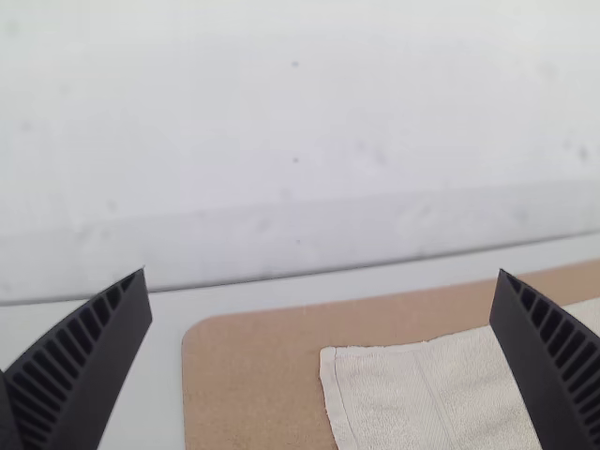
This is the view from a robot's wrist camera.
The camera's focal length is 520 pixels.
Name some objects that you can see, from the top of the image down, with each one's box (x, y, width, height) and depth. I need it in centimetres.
1. brown board: [182, 261, 418, 189]; 39.9 cm
2. white cloth: [320, 299, 280, 151]; 38.7 cm

